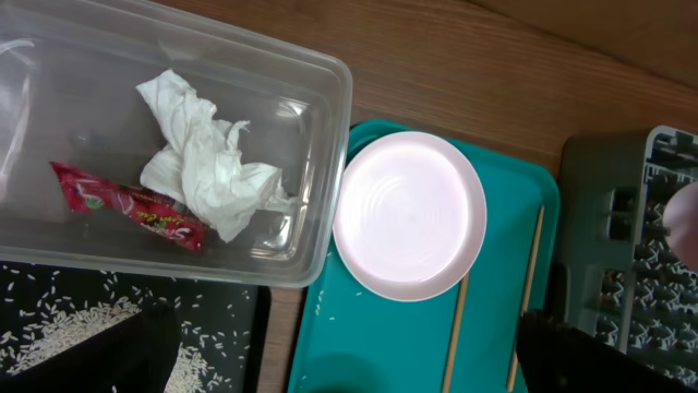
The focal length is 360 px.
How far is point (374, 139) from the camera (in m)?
0.398
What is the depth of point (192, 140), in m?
0.304
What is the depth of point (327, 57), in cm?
28.2
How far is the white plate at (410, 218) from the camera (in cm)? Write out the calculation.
Real span ≈ 18.6 cm
Edges: (394, 299), (428, 135)
Span in pixels = sqrt((428 - 394)^2 + (299 - 135)^2) = 167 px
Distance from the camera = focal length * real span / span in pixels = 360 * 18.6 / 167 = 40.1 cm
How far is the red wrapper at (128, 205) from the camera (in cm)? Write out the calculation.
Real span ≈ 13.0 cm
Edges: (60, 183), (205, 231)
Span in pixels = sqrt((205 - 60)^2 + (231 - 183)^2) = 153 px
Distance from the camera = focal length * real span / span in pixels = 360 * 13.0 / 153 = 30.6 cm
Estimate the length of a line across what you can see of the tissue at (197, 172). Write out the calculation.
Real span ≈ 8.7 cm
Edges: (178, 201), (231, 124)
Span in pixels = sqrt((231 - 178)^2 + (201 - 124)^2) = 93 px
